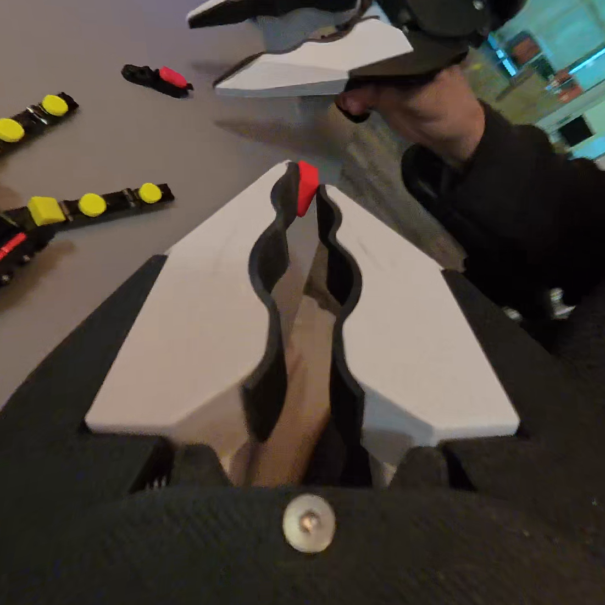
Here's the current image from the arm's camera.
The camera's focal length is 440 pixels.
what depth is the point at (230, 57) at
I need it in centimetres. The depth is 28.3 centimetres.
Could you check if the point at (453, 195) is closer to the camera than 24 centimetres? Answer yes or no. no
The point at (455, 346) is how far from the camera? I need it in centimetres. The point at (455, 346) sits about 7.8 centimetres away.
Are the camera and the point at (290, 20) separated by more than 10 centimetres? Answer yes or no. yes
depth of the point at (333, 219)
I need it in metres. Its depth is about 0.117 metres.
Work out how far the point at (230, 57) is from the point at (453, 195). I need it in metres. They're about 0.209 metres apart.
